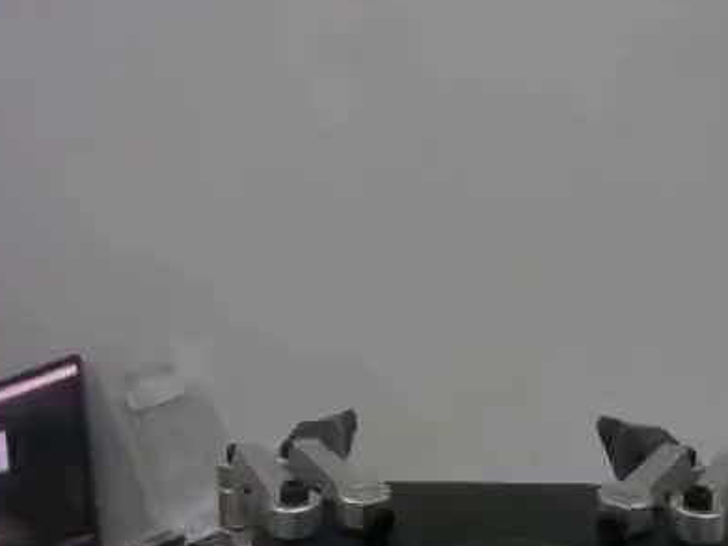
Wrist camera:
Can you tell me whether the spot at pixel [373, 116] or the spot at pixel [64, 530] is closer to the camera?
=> The spot at pixel [373, 116]
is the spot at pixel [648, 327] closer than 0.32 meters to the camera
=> No
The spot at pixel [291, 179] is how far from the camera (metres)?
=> 0.746 meters
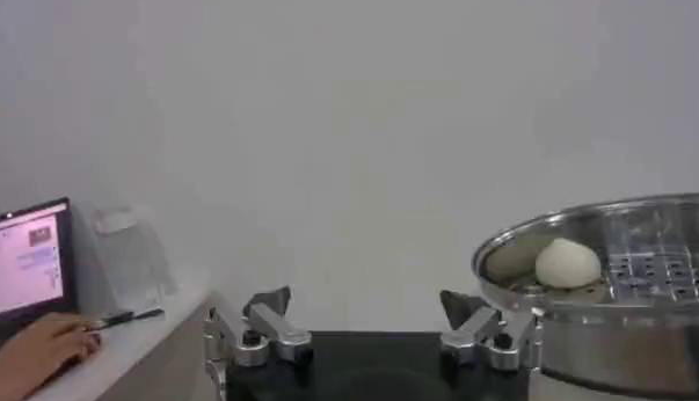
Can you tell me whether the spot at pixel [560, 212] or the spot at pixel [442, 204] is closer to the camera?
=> The spot at pixel [560, 212]
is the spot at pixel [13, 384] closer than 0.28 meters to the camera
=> No
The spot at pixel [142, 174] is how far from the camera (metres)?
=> 0.753 meters
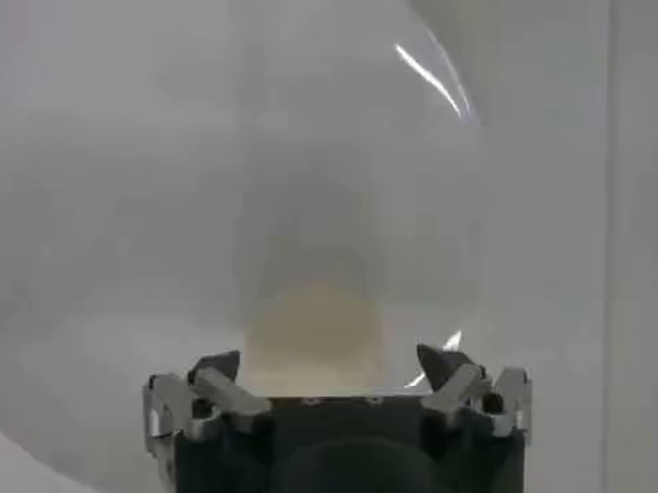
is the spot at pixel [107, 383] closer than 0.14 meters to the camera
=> No
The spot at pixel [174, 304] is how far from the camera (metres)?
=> 0.232 meters
